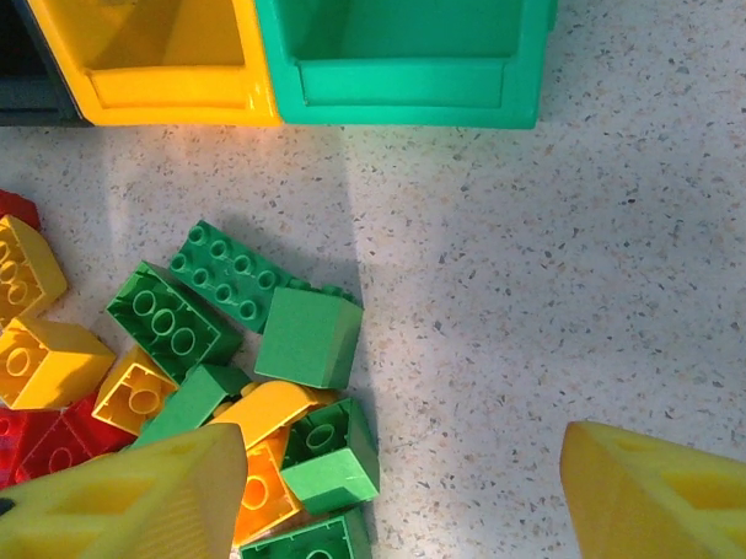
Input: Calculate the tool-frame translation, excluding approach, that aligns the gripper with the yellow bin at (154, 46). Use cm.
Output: Left: 15.1 cm; up: 6.6 cm.
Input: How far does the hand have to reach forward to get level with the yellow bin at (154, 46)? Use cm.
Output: 25.4 cm.
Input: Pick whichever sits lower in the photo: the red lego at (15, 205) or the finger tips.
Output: The finger tips.
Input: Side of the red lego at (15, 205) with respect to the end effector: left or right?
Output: Left.
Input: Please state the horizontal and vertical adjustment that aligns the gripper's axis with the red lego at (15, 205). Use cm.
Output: Left: 23.1 cm; down: 2.0 cm.
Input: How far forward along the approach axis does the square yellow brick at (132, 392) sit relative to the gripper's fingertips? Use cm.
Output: 10.8 cm.
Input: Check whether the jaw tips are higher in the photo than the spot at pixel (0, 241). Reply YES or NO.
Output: NO.
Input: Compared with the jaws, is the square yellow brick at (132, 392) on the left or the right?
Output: Left.
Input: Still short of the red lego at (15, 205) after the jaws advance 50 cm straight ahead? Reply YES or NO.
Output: NO.
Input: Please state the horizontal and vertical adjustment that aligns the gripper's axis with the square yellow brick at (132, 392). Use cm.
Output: Left: 12.6 cm; down: 8.0 cm.
